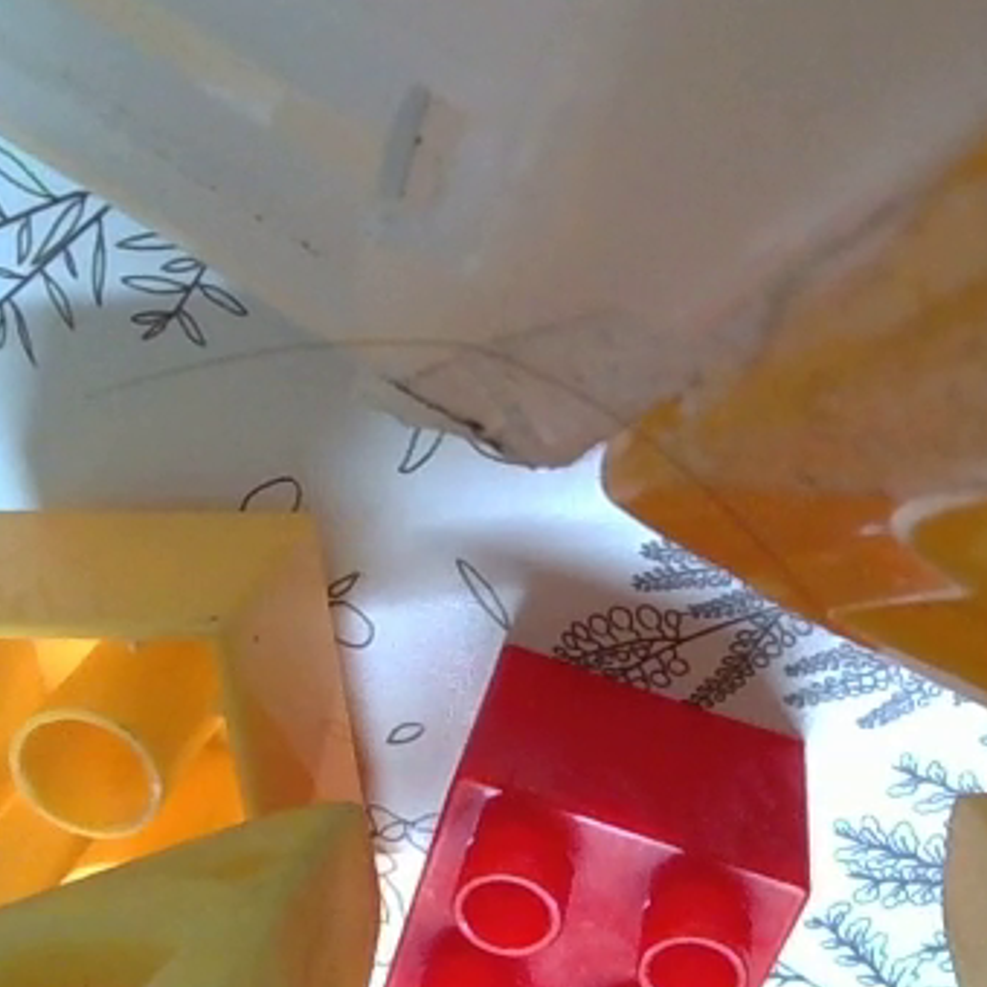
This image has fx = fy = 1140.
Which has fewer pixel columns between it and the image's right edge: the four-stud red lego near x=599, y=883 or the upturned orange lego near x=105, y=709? the four-stud red lego
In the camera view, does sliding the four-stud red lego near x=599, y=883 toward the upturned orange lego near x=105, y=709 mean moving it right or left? left
